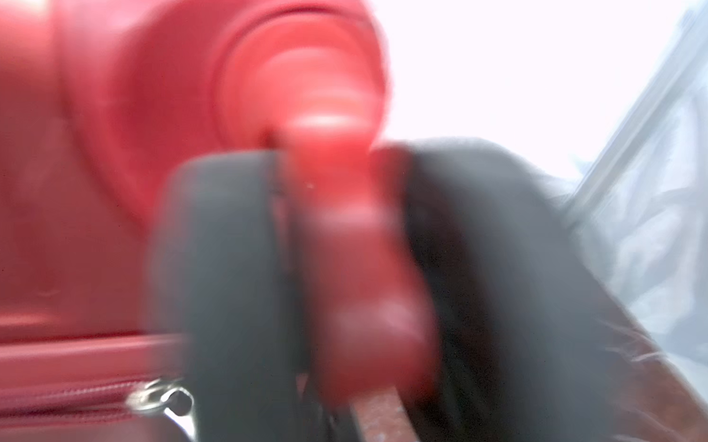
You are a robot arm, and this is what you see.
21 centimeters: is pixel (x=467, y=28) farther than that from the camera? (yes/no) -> yes
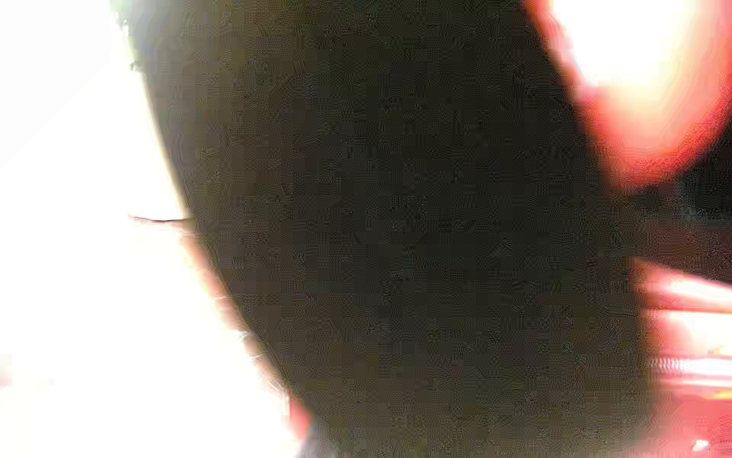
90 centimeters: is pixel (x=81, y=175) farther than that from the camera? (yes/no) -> no
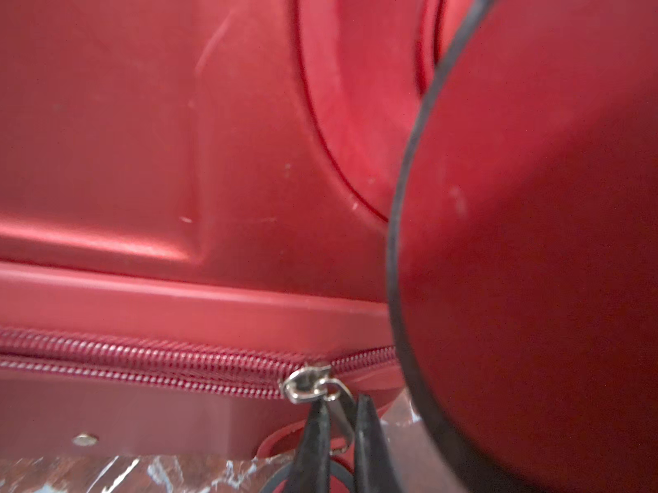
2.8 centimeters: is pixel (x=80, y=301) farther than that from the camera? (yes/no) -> yes
